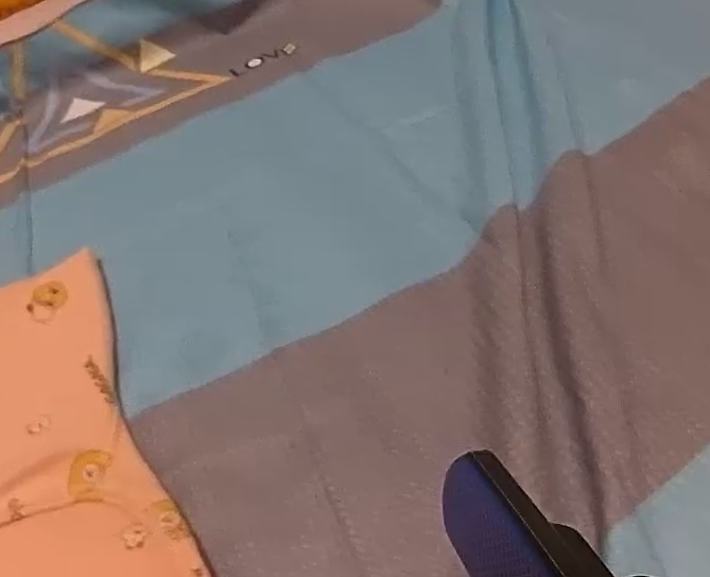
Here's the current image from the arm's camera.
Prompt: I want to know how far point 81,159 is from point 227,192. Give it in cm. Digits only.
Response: 15.7

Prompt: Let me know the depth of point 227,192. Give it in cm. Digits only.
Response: 40.4

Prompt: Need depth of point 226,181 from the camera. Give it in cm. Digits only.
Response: 41.4

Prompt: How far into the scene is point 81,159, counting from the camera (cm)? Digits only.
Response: 47.6

